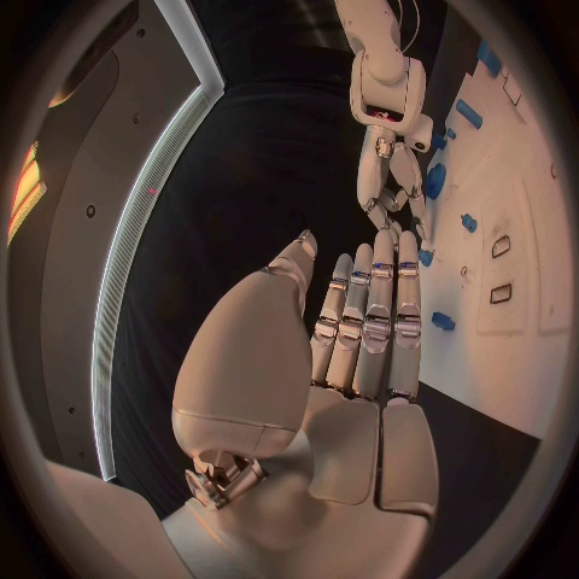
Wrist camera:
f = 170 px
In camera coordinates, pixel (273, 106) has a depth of 29.9 inches.
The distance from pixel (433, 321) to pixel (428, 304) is 2.6 inches.
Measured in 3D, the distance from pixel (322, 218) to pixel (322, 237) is 2.4 inches.
